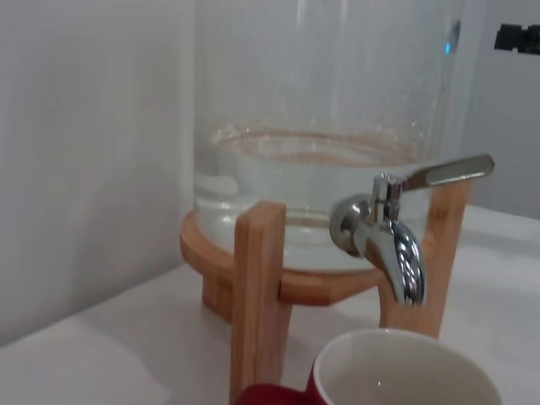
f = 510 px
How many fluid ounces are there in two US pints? There are 32 US fluid ounces in two US pints.
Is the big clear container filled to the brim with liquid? No, the liquid only reaches partway up the container.
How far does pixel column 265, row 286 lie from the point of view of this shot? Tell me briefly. Its depth is about 9.8 inches.
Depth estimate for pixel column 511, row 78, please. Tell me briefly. It's about 41.2 inches away.
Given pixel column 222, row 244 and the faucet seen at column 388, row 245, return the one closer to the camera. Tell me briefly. Should be the faucet seen at column 388, row 245.
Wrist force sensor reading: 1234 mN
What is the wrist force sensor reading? 1234 mN
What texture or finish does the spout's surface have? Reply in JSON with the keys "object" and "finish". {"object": "spout", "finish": "smooth and shiny"}
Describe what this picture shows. A clear dispenser partly filled with clear liquid sits on a wooden stand, with a shiny metal tap and a red cup with a white inside in front of it.
